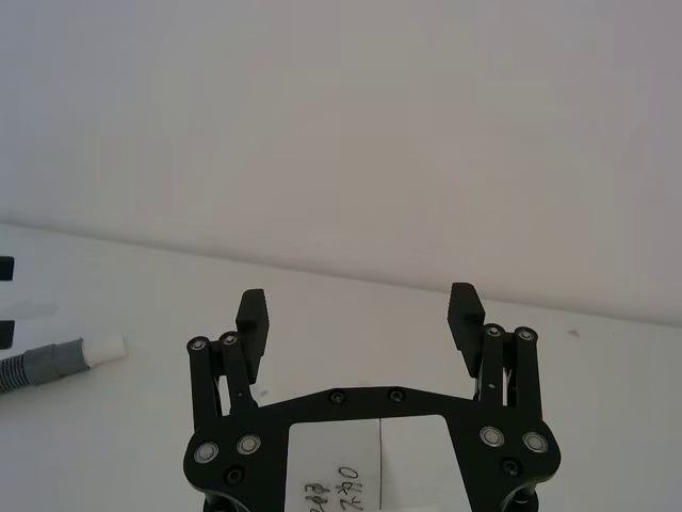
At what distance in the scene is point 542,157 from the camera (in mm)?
378

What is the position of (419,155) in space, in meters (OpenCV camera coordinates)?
(0.076, -0.096, 0.397)

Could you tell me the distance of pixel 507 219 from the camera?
41.5 cm

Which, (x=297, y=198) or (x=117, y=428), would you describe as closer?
(x=117, y=428)

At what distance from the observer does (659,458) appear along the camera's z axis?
0.282 m

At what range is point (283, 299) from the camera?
16.30 inches

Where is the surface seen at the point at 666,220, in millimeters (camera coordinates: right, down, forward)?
(303, -33, 385)

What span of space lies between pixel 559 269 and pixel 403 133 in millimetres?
216

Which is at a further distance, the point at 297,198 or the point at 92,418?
the point at 297,198

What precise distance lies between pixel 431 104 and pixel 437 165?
2.27 inches

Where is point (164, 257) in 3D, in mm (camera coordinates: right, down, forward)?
(-192, 1, 462)

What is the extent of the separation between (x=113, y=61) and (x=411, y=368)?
0.407 meters

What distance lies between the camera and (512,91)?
1.161 ft

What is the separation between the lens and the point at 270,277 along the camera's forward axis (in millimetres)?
439

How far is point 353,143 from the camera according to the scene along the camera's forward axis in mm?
404

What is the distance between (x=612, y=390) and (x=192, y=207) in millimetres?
445

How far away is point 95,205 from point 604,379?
56.5 cm

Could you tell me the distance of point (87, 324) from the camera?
0.380 m

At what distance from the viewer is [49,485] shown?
0.262 meters

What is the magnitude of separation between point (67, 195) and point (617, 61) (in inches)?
23.17
